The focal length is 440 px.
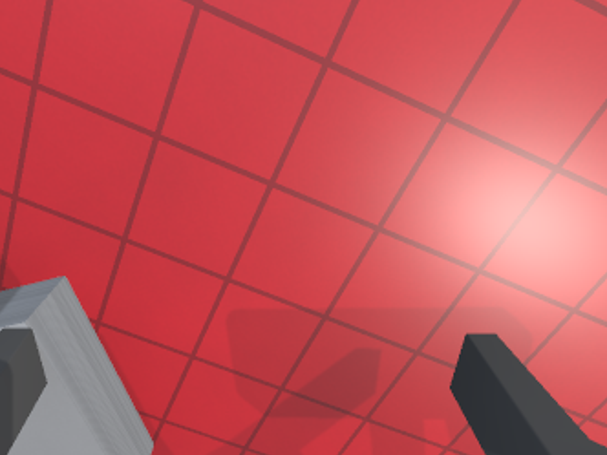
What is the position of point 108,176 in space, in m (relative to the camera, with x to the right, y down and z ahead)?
(-0.044, -0.012, 0.095)

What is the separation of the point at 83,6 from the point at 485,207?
92 mm

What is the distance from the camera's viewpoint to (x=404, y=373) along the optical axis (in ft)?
0.40

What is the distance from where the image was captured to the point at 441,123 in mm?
95

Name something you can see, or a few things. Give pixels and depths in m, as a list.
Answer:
- block (74, 415): 0.096 m

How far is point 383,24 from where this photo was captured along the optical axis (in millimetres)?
87

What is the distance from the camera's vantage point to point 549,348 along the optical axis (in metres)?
0.12

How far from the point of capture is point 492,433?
8.5 centimetres

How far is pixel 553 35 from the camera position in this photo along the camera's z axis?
3.57 inches

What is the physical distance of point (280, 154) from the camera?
9.6 centimetres

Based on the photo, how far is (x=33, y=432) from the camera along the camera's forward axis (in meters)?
0.10

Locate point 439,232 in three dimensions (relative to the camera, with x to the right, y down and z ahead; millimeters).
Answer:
(30, 1, 105)
